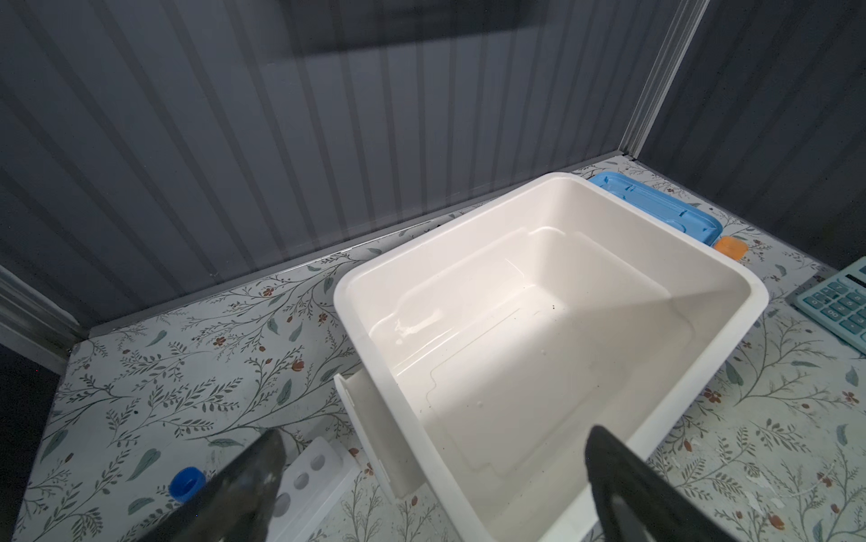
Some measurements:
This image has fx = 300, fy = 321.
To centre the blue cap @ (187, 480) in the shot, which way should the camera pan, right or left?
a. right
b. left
b
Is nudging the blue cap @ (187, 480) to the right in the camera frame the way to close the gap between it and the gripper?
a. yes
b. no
a
